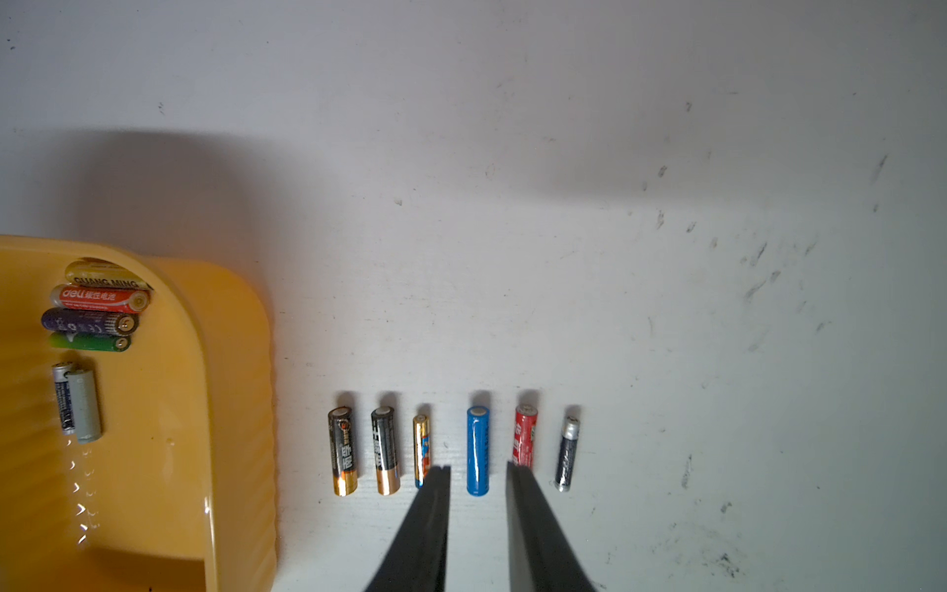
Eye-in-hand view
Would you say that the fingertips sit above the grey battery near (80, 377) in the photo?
no
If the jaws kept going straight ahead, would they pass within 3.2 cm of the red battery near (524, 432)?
no
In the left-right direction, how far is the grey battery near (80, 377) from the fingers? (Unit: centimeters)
left 24.2 cm
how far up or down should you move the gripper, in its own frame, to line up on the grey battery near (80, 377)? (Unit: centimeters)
down 4.6 cm
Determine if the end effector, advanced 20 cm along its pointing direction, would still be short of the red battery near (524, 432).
no
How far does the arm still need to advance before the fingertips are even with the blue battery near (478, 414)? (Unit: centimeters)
8.4 cm
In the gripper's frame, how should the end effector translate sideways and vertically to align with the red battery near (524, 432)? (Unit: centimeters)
right 3.0 cm; down 6.6 cm
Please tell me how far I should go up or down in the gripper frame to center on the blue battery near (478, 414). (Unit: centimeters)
down 5.9 cm
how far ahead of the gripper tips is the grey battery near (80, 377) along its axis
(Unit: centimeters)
9.6 cm
